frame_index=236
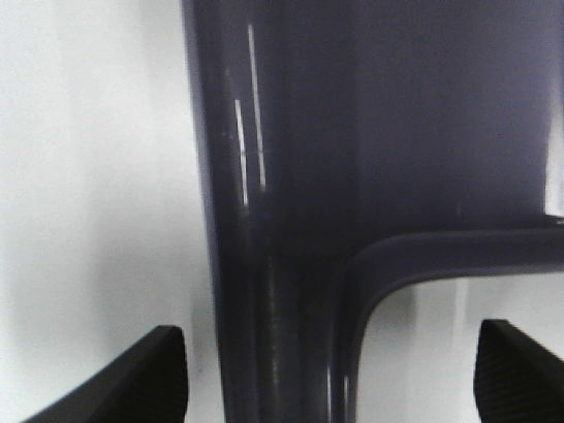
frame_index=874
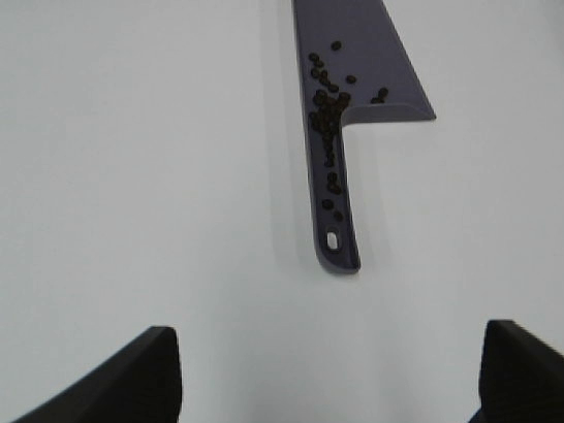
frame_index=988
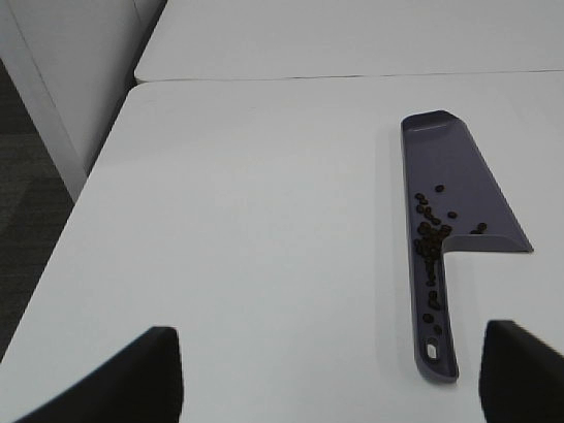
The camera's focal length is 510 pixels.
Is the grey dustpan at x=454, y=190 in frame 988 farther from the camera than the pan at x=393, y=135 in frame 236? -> Yep.
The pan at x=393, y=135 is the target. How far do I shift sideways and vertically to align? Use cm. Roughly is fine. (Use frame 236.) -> 2 cm to the right, then 5 cm up.
